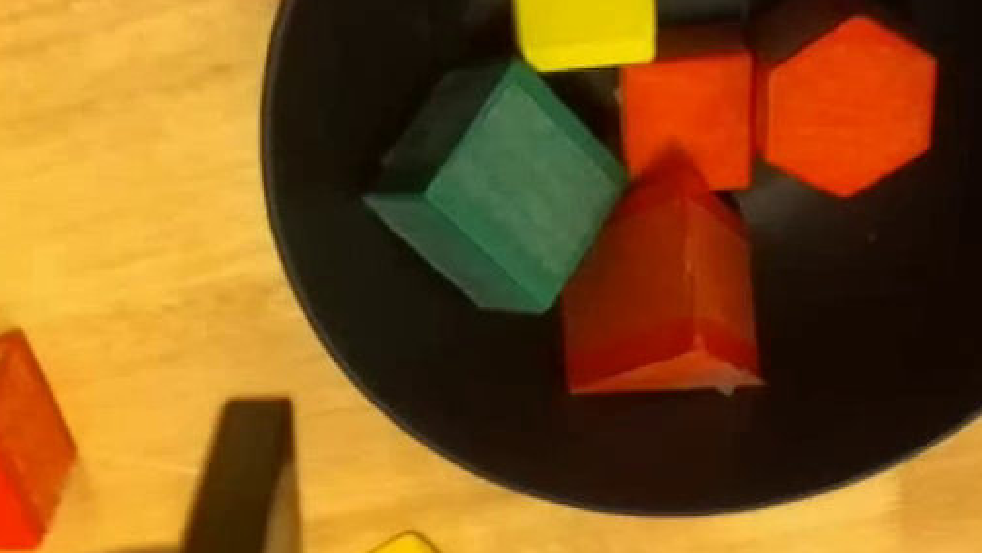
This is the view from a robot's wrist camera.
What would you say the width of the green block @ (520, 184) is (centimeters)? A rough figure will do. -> 5
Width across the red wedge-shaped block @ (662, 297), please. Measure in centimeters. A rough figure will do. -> 4
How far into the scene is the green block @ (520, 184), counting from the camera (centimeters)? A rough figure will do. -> 29
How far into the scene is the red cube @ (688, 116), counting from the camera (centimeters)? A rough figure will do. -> 30
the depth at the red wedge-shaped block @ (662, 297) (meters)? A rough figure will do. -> 0.30
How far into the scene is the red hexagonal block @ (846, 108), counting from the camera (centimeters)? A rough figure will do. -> 29
